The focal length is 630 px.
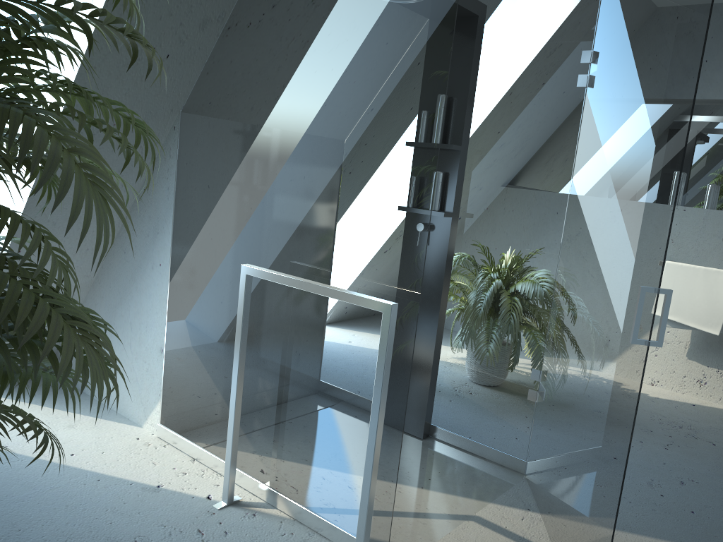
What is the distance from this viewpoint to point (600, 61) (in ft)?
7.60

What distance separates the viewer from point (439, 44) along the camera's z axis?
5.64 feet

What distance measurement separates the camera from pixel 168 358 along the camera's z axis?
8.55ft

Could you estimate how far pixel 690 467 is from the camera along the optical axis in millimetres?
2982

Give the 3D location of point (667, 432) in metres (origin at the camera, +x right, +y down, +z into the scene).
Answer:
(1.67, 0.88, 3.42)

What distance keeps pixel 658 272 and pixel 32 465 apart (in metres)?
2.23

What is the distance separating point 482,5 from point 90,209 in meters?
2.27

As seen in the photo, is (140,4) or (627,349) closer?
(627,349)

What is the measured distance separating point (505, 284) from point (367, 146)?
1117 mm

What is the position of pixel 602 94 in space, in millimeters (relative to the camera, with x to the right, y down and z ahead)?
(862, -630, 2238)

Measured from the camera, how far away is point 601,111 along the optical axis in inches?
87.5

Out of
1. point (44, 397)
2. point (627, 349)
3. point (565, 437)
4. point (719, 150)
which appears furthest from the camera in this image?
point (719, 150)

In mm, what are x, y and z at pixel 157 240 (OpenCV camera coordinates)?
(-853, -128, 2613)

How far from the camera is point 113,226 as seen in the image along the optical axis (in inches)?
36.1

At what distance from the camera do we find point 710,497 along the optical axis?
8.84 ft

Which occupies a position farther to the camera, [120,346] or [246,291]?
[120,346]

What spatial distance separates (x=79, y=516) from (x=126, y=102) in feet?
4.73

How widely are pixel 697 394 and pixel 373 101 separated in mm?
3379

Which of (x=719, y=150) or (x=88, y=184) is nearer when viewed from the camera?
(x=88, y=184)

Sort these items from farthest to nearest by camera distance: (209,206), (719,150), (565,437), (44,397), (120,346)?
(719,150), (120,346), (209,206), (565,437), (44,397)

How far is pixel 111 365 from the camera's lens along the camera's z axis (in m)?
1.10

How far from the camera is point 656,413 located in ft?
12.2

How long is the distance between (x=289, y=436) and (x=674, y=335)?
308 cm
